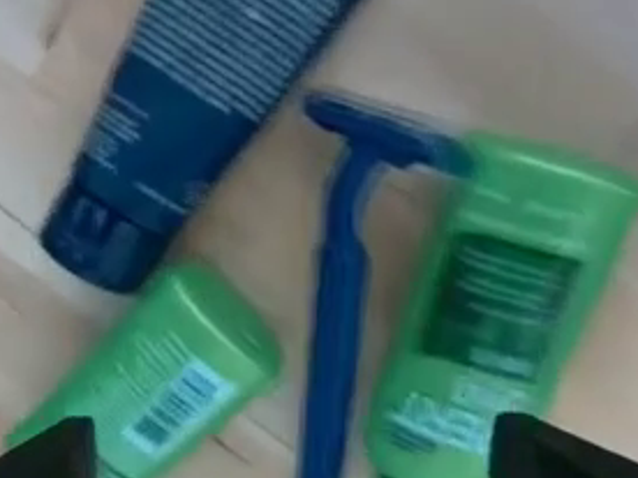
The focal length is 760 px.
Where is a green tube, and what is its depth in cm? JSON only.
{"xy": [523, 248], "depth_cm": 14.8}
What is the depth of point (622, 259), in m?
0.168
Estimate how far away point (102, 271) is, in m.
0.175
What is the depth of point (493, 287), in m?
0.152
